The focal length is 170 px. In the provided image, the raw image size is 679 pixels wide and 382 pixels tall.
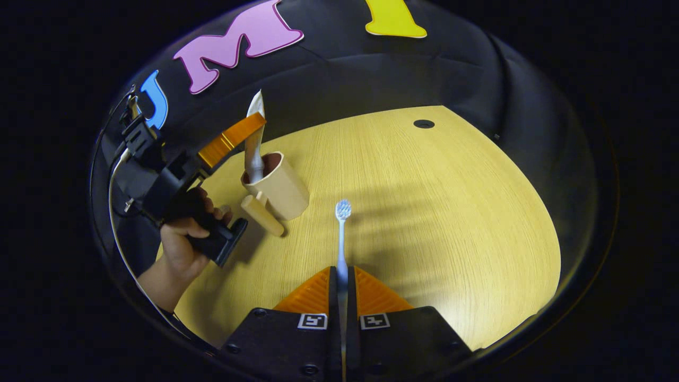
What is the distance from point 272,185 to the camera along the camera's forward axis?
218mm

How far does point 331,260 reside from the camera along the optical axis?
20.3 cm

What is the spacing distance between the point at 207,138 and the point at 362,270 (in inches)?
27.12

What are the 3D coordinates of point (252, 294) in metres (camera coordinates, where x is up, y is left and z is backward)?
(-0.170, 0.132, -0.190)

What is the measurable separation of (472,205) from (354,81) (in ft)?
1.384

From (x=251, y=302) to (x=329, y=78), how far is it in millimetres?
559

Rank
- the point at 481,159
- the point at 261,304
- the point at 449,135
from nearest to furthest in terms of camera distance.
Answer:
1. the point at 261,304
2. the point at 481,159
3. the point at 449,135

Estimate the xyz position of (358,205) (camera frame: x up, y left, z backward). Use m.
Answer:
(-0.017, -0.027, -0.252)

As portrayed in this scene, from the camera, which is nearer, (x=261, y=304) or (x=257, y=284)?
(x=261, y=304)

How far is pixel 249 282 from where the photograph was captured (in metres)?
0.206

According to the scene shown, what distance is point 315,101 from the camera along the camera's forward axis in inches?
16.13

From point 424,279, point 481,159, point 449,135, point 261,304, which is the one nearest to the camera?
point 424,279

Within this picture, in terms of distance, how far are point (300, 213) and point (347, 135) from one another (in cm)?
25.9

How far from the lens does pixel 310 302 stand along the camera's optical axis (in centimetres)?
8.2

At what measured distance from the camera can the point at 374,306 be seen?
0.076 meters

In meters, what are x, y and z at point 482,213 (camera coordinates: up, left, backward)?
(-0.029, -0.198, -0.175)

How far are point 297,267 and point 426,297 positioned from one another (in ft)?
0.555

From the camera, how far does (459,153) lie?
0.259 metres

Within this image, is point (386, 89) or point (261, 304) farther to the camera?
point (386, 89)

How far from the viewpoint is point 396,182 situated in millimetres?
260

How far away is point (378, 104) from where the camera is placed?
429mm

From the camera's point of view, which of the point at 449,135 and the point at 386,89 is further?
the point at 386,89

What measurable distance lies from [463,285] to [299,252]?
0.220 meters
